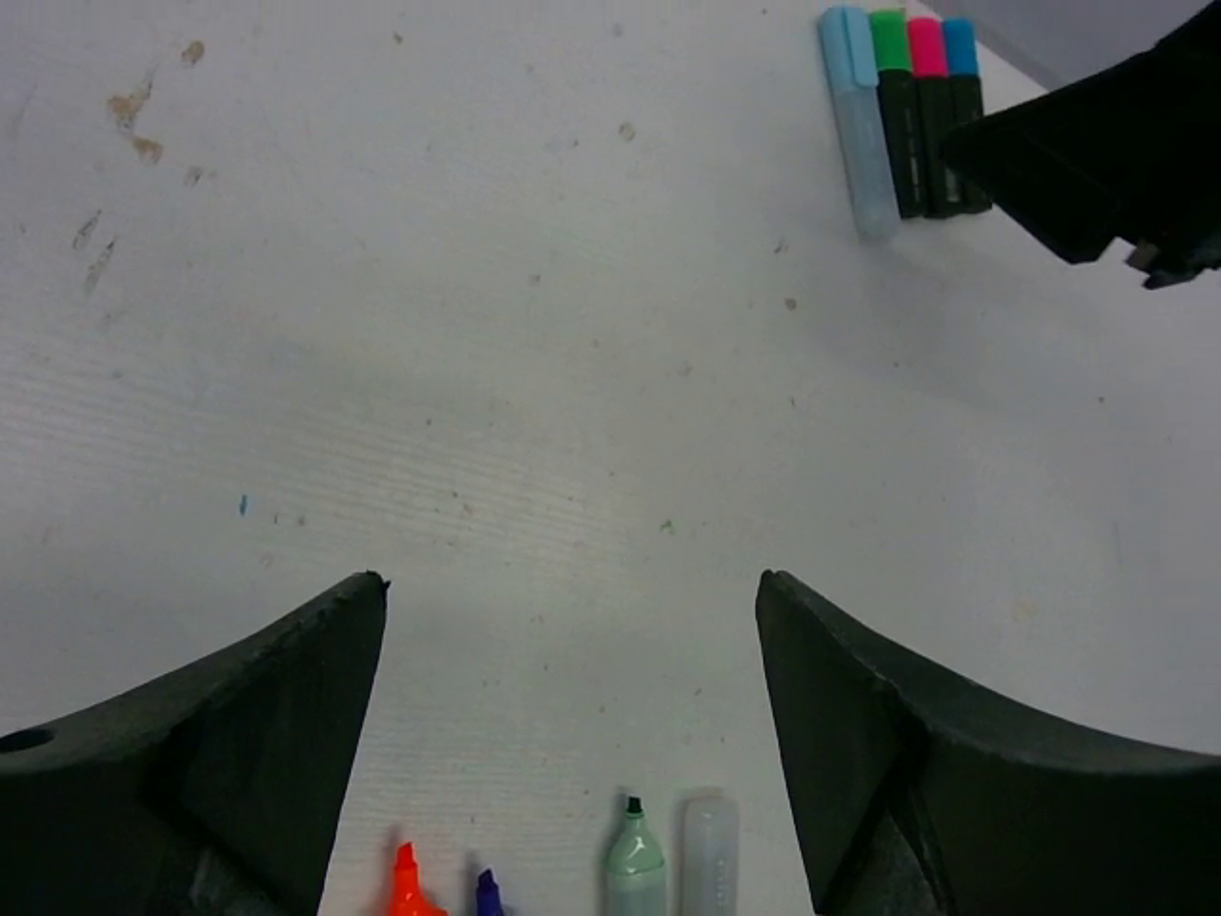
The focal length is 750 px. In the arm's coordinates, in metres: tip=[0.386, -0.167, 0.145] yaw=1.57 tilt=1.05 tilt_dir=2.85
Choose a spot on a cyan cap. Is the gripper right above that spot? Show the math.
Cyan cap: at (846, 37)
Spot straight below the gripper: (432, 577)
Error right in the image ≈ 0.189 m
Error up in the image ≈ 0.264 m
Image right, in the arm's axes = (cos(yaw), sin(yaw)) = (cos(1.57), sin(1.57)) = (0.001, 1.000)
Image up, in the arm's axes = (-sin(yaw), cos(yaw)) = (-1.000, 0.001)
Move = error right × image right + error up × image up = 0.189 × (0.001, 1.000) + 0.264 × (-1.000, 0.001) = (-0.264, 0.189) m
Goal = tip + move = (0.386, -0.167) + (-0.264, 0.189) = (0.122, 0.022) m
Length of the move = √((-0.264)² + 0.189²) = 0.325 m
Lined up (within 0.02 m)? 0.325 ≥ 0.02, so no
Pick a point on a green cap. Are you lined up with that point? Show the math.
Green cap: at (891, 46)
Spot straight below the gripper: (432, 577)
Error right in the image ≈ 0.219 m
Error up in the image ≈ 0.268 m
Image right, in the arm's axes = (cos(yaw), sin(yaw)) = (cos(1.57), sin(1.57)) = (0.001, 1.000)
Image up, in the arm's axes = (-sin(yaw), cos(yaw)) = (-1.000, 0.001)
Move = error right × image right + error up × image up = 0.219 × (0.001, 1.000) + 0.268 × (-1.000, 0.001) = (-0.268, 0.219) m
Goal = tip + move = (0.386, -0.167) + (-0.268, 0.219) = (0.118, 0.052) m
Length of the move = √((-0.268)² + 0.219²) = 0.346 m
Lined up (within 0.02 m)? 0.346 ≥ 0.02, so no
